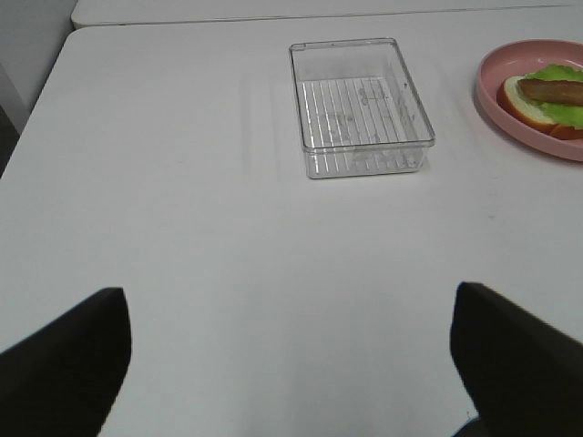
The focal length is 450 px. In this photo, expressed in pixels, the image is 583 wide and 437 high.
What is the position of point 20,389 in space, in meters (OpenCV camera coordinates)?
(-0.044, 0.031, 0.074)

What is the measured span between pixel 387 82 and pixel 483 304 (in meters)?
0.514

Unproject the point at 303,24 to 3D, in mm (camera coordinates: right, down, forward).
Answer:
(21, -264, 683)

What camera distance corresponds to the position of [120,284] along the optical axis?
401 mm

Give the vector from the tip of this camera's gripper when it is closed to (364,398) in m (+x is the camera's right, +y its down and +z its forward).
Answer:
(0.056, 0.117, 0.215)

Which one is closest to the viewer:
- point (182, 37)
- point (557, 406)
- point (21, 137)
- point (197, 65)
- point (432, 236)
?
point (557, 406)

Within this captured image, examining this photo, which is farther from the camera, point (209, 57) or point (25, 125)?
point (209, 57)

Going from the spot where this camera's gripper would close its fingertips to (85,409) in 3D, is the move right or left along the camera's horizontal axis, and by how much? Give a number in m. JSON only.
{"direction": "left", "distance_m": 0.044}

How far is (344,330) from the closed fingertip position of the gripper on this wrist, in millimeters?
265

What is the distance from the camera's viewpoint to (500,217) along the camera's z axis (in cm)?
44.5

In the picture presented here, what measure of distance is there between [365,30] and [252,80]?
20.1 centimetres

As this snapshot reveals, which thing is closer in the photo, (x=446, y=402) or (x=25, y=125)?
(x=446, y=402)

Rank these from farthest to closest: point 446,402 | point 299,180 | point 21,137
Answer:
point 21,137 > point 299,180 > point 446,402

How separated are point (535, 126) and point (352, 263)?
10.69 inches

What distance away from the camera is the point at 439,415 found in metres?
0.328

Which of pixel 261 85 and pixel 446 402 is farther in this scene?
pixel 261 85

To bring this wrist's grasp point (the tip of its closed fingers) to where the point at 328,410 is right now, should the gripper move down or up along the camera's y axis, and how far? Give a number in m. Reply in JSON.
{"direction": "down", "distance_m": 0.123}

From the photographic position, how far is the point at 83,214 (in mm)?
452

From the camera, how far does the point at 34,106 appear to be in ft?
1.947

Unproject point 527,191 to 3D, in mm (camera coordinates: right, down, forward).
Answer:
(244, -7, 465)

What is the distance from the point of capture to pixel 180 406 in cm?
33.4

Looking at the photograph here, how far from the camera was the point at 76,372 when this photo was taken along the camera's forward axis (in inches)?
3.66

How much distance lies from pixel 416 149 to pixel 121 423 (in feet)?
1.159

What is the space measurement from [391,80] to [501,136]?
14.7 centimetres

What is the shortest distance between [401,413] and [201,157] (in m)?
0.323

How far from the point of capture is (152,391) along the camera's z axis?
1.121 ft

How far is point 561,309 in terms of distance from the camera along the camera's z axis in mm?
380
